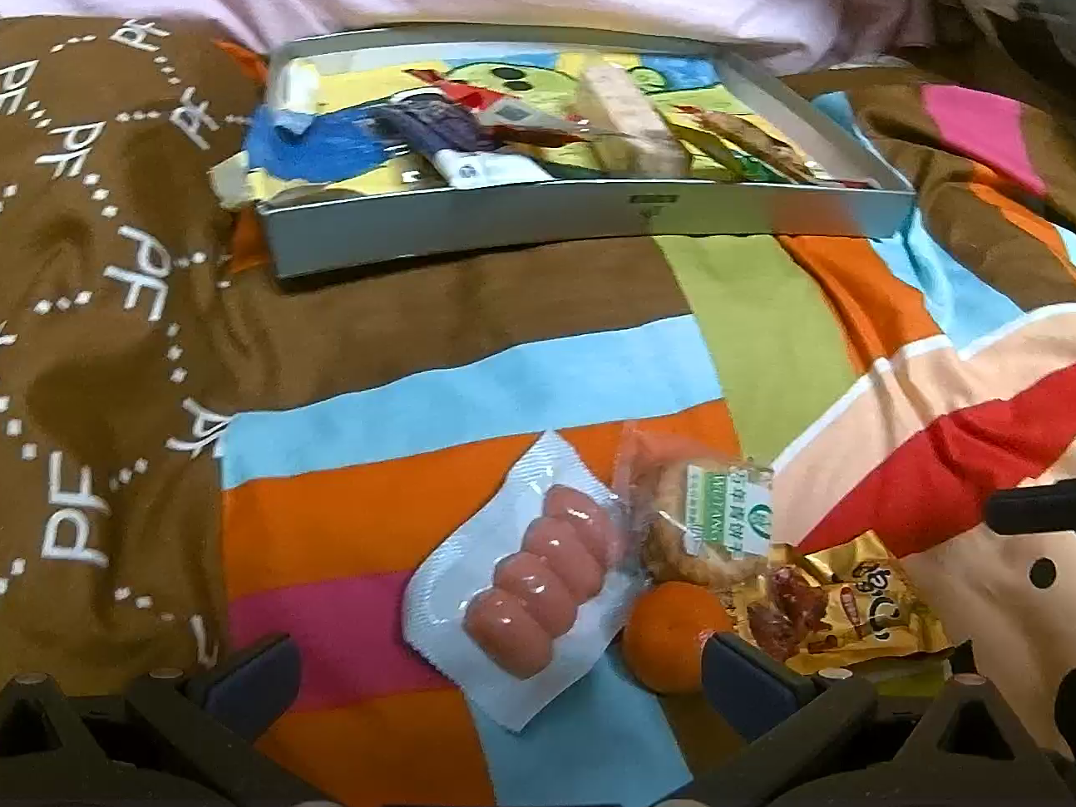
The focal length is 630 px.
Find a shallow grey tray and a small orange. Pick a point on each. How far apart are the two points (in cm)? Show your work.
Shallow grey tray: pixel (348, 232), depth: about 23.2 cm
Small orange: pixel (667, 629), depth: about 18.5 cm
Difference in the image plane: about 18.6 cm
Depth difference = 23.2 - 18.5 = 4.7 cm
Straight-line distance = sqrt(difference in the image plane^2 + depth difference^2) = sqrt(18.6^2 + 4.7^2) = 19.2 cm
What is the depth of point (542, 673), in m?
0.19
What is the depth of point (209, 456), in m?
0.21
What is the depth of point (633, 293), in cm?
25.6
